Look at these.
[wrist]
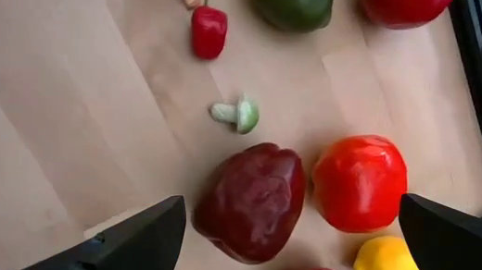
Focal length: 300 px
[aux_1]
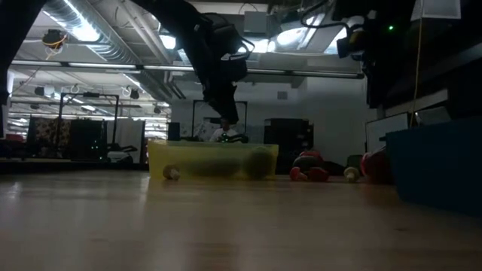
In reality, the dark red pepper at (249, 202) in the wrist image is 2.4 inches wide.
